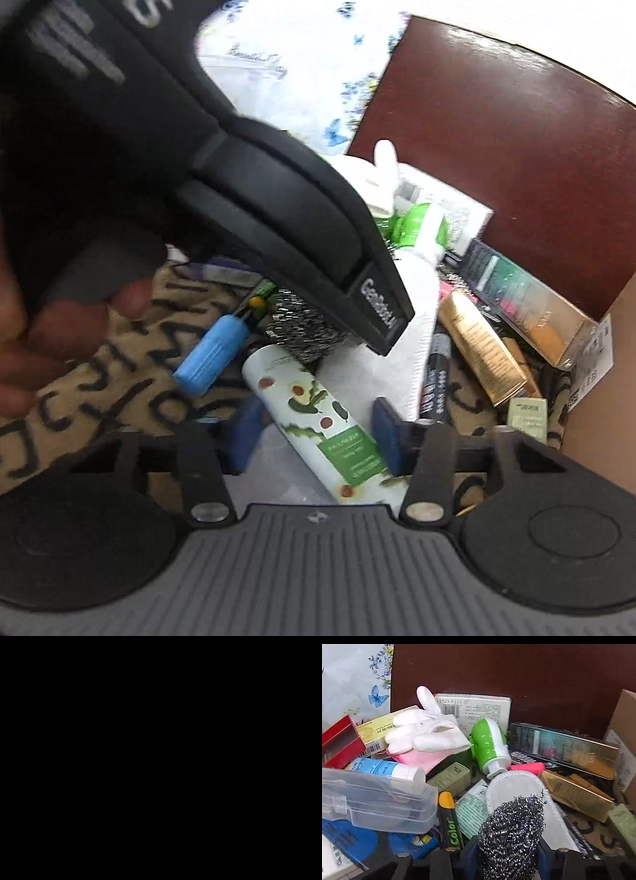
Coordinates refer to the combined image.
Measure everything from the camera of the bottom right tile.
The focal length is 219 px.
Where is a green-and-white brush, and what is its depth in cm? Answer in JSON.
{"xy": [490, 744], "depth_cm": 22.6}
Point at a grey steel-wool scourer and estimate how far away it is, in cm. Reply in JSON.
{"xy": [510, 847], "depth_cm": 11.7}
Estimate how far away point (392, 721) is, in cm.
23.8
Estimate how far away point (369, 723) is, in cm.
25.4
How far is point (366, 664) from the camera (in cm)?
24.2
